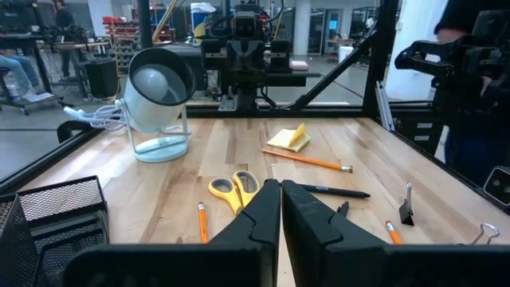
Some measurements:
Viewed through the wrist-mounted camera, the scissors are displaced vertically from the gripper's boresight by 15.2 centimeters down.
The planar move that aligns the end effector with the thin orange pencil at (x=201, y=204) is 9.3 centimeters to the left and 15.4 centimeters down.
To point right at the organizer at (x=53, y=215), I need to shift 25.5 centimeters to the left and 12.8 centimeters down.
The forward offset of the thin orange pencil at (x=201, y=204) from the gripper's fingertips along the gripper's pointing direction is 22.7 centimeters.
